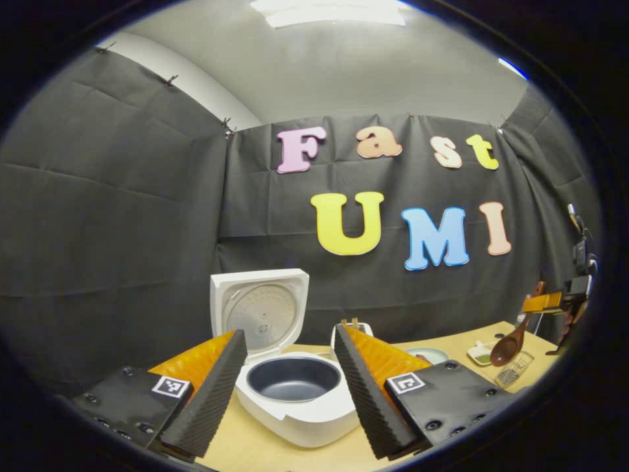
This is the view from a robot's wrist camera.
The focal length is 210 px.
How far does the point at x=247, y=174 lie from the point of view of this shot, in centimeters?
That's 115.1 centimeters.
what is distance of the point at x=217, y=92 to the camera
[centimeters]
The camera is 180.0 centimeters from the point at x=217, y=92.
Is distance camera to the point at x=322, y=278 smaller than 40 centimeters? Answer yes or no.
no
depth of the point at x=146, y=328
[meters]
Looks like 0.550 meters.
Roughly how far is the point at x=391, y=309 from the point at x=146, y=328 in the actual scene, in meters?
roughly 1.060 meters
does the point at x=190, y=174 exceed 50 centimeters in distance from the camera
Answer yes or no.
yes
